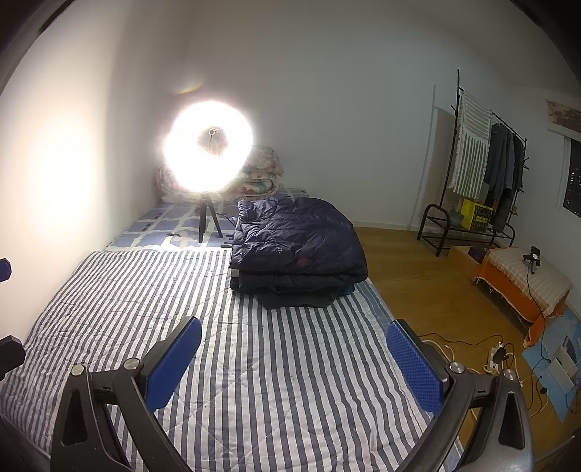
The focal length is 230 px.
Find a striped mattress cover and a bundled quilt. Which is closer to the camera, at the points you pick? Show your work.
Striped mattress cover: pixel (291, 389), depth ≈ 33.2 cm
Bundled quilt: pixel (297, 253), depth ≈ 47.5 cm
Comparison: 33.2 < 47.5
Closer: striped mattress cover
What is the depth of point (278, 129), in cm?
154.3
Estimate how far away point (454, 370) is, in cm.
6.0
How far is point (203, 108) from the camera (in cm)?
59.1
